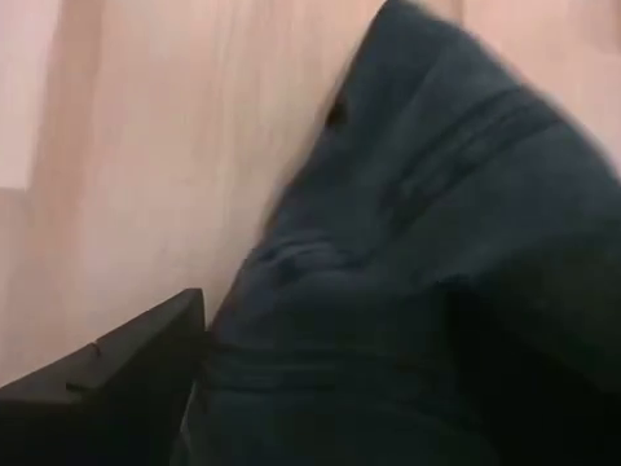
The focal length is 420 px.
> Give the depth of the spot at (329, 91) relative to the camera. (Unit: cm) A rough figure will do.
Its depth is about 15 centimeters.
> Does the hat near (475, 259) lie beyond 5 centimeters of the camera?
yes
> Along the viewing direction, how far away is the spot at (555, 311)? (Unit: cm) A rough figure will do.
It's about 9 centimeters away.
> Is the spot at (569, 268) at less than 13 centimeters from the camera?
yes
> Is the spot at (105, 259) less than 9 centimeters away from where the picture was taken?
no
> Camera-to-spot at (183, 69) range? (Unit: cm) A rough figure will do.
Maybe 14 centimeters.
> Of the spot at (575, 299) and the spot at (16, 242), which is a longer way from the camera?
Farther: the spot at (16, 242)
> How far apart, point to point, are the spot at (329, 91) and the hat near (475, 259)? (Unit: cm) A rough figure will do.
Estimated: 8 centimeters.
